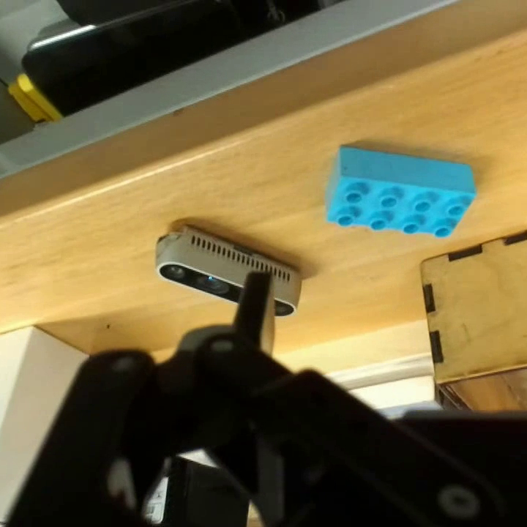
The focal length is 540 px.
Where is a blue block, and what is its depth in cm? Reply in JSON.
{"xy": [403, 192], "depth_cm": 24.1}
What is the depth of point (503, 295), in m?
0.280
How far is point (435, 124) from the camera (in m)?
0.235
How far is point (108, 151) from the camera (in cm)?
27.7
